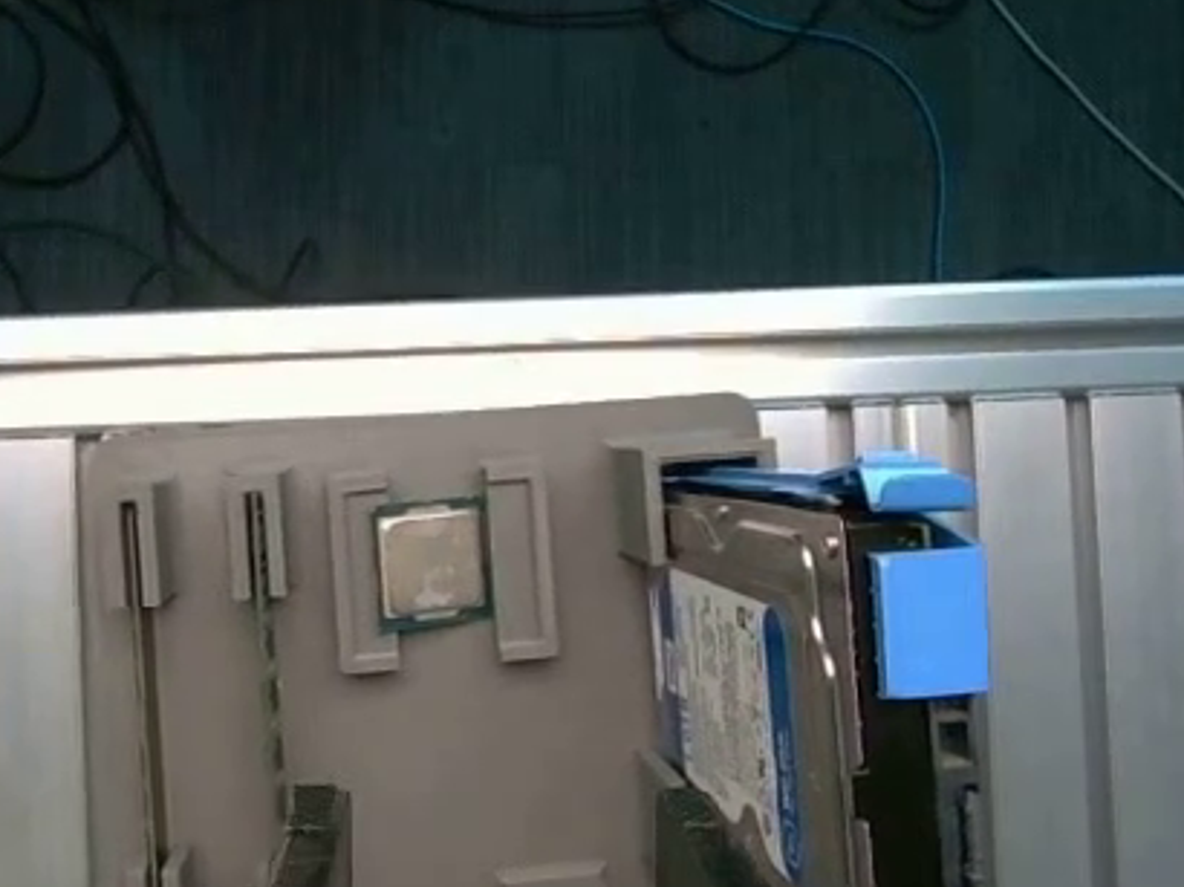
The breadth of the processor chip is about 33 millimetres.
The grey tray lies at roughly 348 millimetres from the camera.
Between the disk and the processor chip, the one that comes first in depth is the disk.
